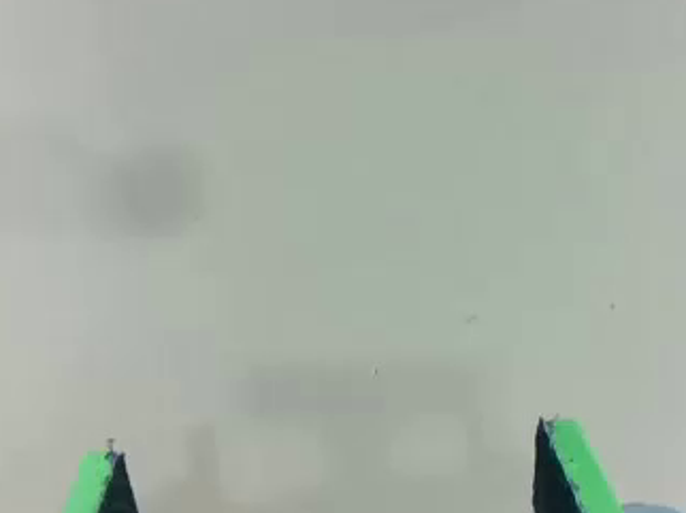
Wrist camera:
The picture puts the point at (160, 45) at a depth of 25.6 cm.
The segment joining the point at (99, 271) and the point at (209, 145) has a length of 5.6 cm.
The distance from the point at (635, 296) to the point at (58, 331) is 20.6 cm.
In the real scene, the point at (160, 45) and the point at (384, 465) are separated by 16.3 cm, point to point.
From the viewpoint of this photo, the point at (209, 145) is 25.6 cm away.
Looking through the camera, the point at (384, 465) is about 25.6 cm away.
The z-distance from the camera to the point at (58, 331) is 24.3 cm.
